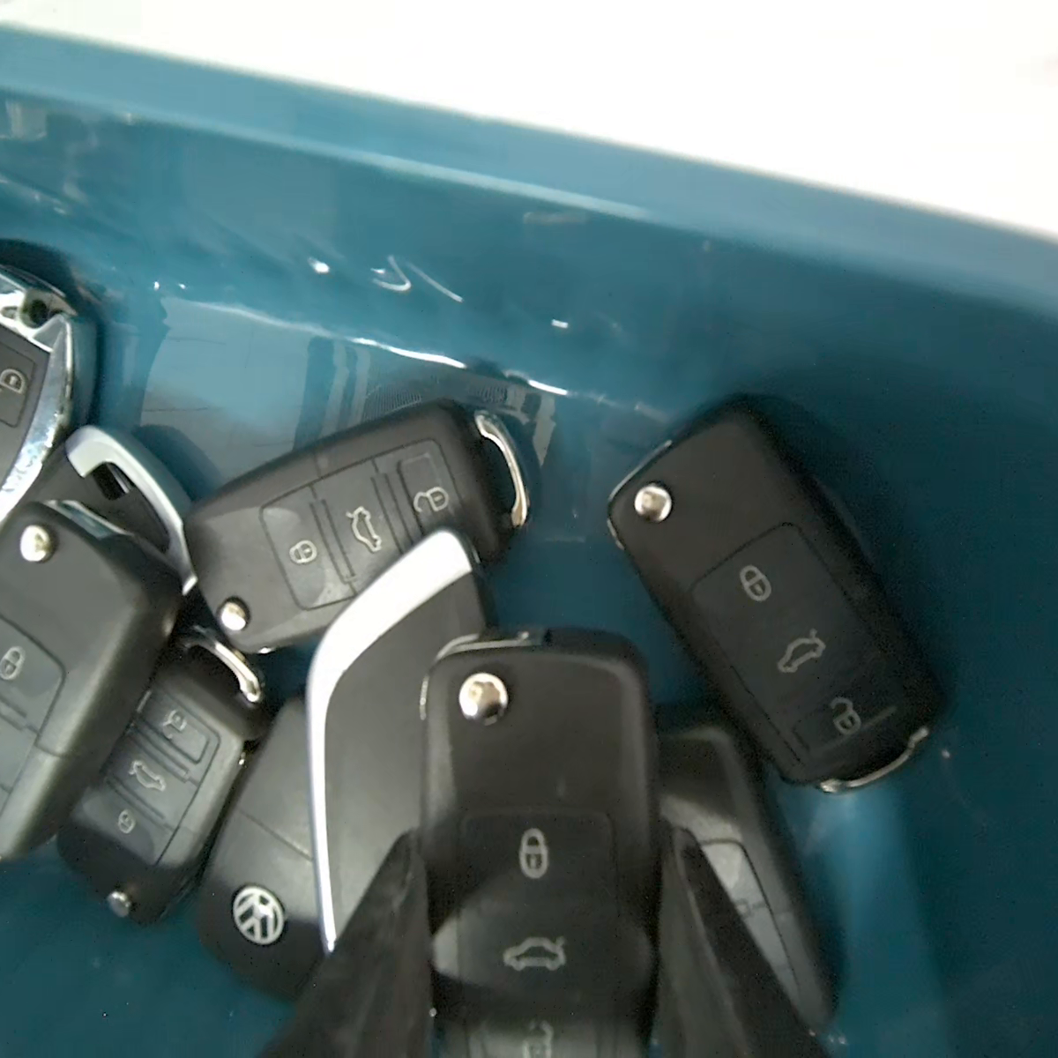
Length of the black car key at 743,553 (longest side), in millimetres? 66 millimeters.
Is the black car key at 743,553 more than 62 millimeters in width? No.
What distance is there between the three-button flip key at 538,831 and the black car key at 743,553, in millimetres? 53 millimeters.
Nearer to camera: the three-button flip key at 538,831, or the black car key at 743,553? The three-button flip key.
